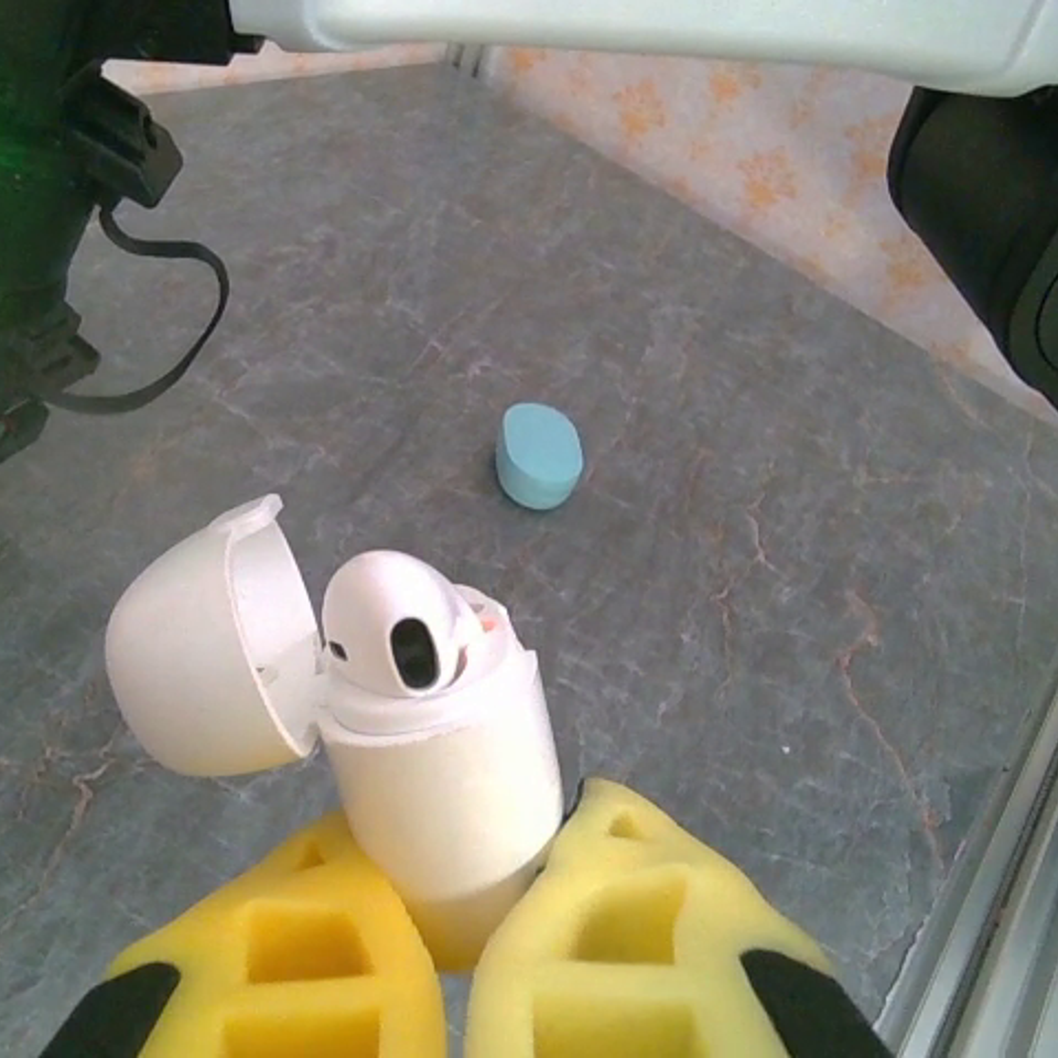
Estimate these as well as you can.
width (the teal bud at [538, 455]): 4 centimeters.
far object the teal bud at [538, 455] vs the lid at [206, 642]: The teal bud.
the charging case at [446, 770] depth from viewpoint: 7 centimeters.
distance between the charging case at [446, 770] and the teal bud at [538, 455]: 36 centimeters.
